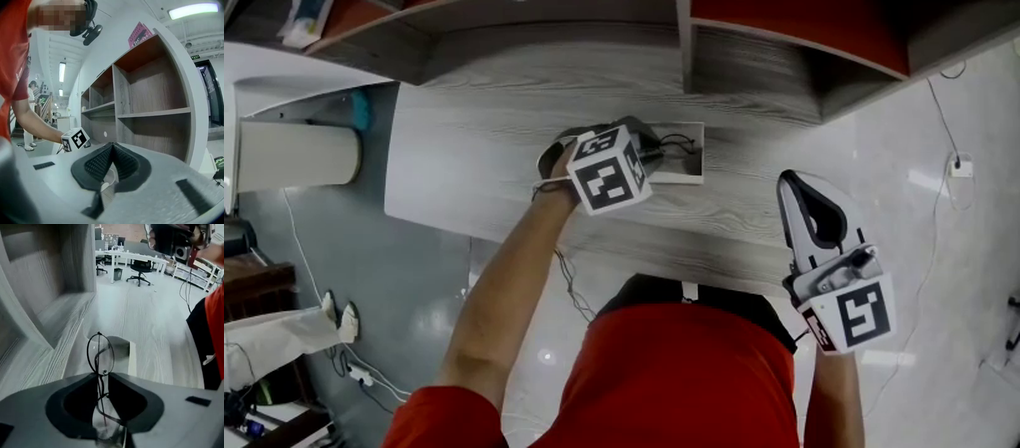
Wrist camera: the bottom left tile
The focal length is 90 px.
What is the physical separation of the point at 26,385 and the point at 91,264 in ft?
1.135

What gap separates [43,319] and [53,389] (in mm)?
205

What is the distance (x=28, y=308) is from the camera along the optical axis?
79 mm

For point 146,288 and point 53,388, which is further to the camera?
point 146,288

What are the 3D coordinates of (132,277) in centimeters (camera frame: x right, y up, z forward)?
(56.6, 148.3, 199.7)

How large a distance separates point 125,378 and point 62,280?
354 millimetres

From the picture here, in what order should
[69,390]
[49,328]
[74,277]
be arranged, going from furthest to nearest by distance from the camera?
1. [74,277]
2. [49,328]
3. [69,390]

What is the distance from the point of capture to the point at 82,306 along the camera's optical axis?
0.779ft

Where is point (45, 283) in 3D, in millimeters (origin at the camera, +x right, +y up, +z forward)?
(-198, 155, 196)

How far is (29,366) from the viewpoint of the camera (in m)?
0.121

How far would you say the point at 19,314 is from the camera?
3.23 inches

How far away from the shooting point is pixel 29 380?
0.356ft

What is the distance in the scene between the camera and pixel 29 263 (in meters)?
0.124

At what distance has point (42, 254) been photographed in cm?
14.6

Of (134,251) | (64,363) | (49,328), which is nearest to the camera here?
(64,363)

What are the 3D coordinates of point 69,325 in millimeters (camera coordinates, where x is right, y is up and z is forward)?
(-98, 22, 190)

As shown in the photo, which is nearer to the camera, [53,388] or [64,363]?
[53,388]

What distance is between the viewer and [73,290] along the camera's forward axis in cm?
29.0

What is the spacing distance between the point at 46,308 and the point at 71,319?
0.106 metres

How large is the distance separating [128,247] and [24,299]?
8.022 ft

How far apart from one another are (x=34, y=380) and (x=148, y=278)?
288.7cm

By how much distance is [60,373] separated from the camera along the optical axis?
0.129 m
